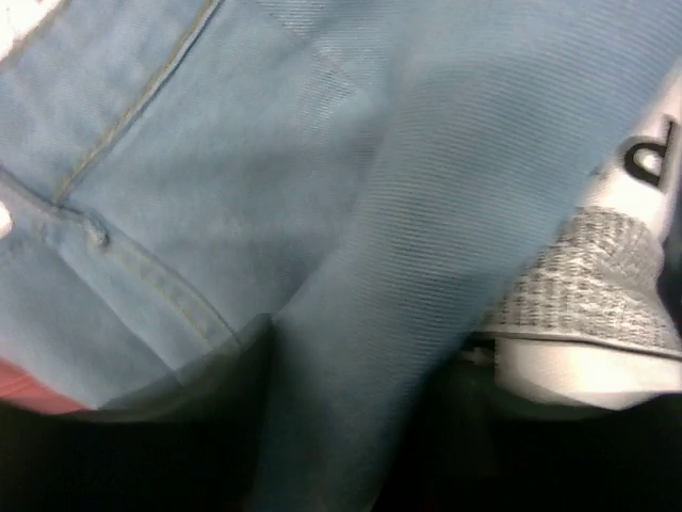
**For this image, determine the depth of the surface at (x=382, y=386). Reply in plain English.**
The distance between the lens and the surface at (x=382, y=386) is 4.0 inches.

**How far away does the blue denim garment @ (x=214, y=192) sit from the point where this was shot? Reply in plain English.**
The blue denim garment @ (x=214, y=192) has a depth from the camera of 6.5 inches.

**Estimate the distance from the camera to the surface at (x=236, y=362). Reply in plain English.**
The surface at (x=236, y=362) sits 3.9 inches from the camera.

